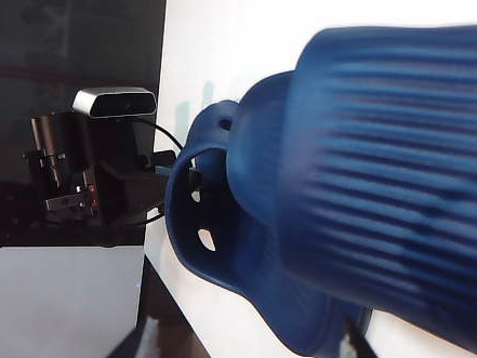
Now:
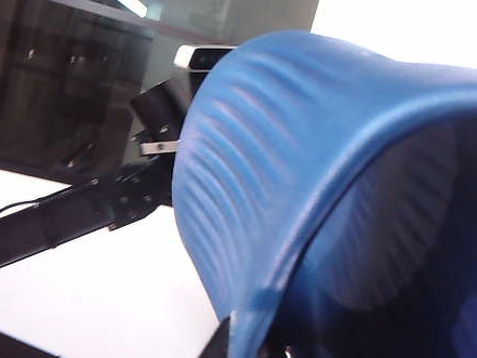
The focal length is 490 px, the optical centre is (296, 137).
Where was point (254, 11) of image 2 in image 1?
[98, 42]
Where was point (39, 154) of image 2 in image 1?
out of view
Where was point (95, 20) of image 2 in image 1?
out of view
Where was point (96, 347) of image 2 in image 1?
out of view
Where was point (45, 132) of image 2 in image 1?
out of view
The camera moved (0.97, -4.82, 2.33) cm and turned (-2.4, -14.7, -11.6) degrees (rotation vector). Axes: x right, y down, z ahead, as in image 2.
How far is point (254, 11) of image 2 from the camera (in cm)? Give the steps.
Same point in image 1: (98, 42)
Lens distortion: small
With the camera's turn undone = (98, 42) rotated by (2.4, 14.7, 11.6) degrees = (255, 3)
Disparity in y = 3 - 11 = -8 px, too small to triangulate
Estimated depth ~ 299.3 cm
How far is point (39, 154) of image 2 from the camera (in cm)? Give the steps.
Same point in image 1: out of view, so can't triangulate
Estimated depth ~ 311.2 cm
